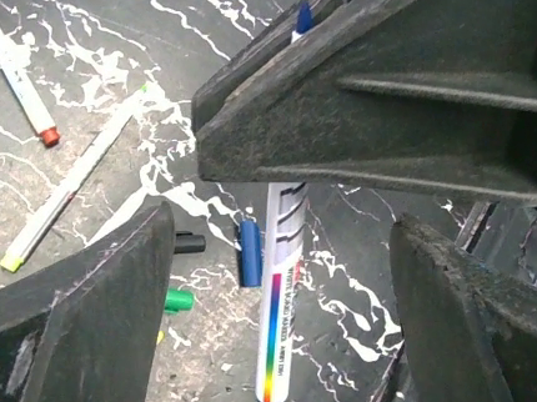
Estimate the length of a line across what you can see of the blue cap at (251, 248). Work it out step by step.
Real span ≈ 4.1 cm
Edges: (251, 220), (251, 286)
Span in pixels = 286 - 220 = 66 px
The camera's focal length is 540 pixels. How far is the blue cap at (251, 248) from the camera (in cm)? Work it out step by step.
Depth = focal length × real span / span in pixels = 540 × 4.1 / 66 = 33.5 cm
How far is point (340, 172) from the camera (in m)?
0.124
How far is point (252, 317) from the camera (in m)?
0.341
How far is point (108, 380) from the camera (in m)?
0.096
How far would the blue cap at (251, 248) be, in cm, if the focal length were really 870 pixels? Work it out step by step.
Depth = focal length × real span / span in pixels = 870 × 4.1 / 66 = 54.0 cm
